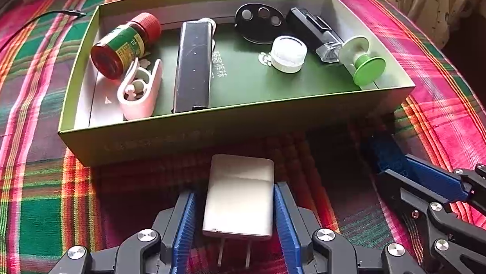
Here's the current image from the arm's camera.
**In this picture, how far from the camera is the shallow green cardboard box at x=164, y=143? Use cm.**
From where the picture was taken, the shallow green cardboard box at x=164, y=143 is about 12.4 centimeters away.

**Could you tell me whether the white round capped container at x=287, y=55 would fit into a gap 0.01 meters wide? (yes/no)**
no

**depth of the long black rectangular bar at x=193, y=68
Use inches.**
The depth of the long black rectangular bar at x=193, y=68 is 5.8 inches.

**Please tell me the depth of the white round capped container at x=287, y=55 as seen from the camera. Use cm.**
From the lens, the white round capped container at x=287, y=55 is about 17.5 centimeters away.

